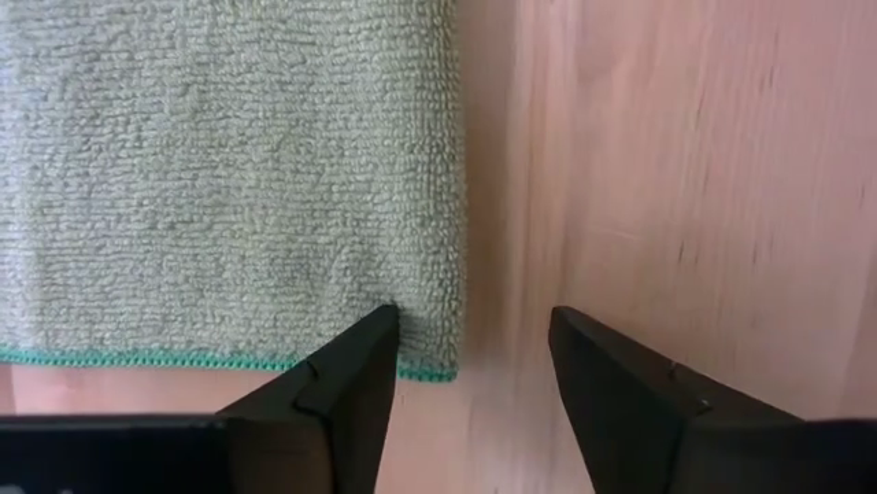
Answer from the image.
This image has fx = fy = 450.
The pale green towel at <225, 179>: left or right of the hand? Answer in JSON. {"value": "left"}
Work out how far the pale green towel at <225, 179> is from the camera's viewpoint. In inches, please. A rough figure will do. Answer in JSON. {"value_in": 4}
